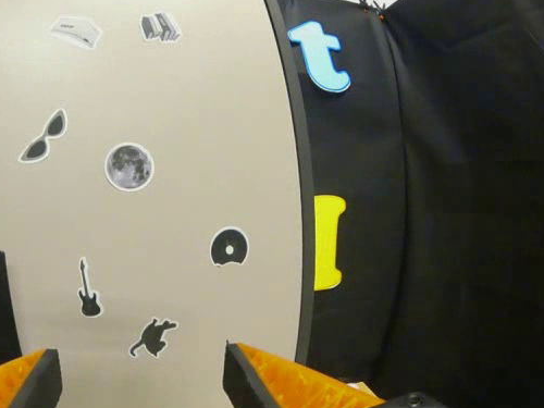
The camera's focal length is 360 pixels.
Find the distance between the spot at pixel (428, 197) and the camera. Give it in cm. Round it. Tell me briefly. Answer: 114 cm.
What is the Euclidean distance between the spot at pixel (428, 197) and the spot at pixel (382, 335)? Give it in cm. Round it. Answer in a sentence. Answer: I get 58 cm.
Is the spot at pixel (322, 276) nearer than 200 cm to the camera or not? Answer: yep
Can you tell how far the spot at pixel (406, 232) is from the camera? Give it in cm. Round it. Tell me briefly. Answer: Around 122 cm.
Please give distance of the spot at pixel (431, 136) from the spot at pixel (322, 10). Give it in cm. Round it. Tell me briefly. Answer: 62 cm
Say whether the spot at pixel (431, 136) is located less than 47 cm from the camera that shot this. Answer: nope
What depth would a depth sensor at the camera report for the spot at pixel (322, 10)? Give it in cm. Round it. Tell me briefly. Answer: Maybe 112 cm.
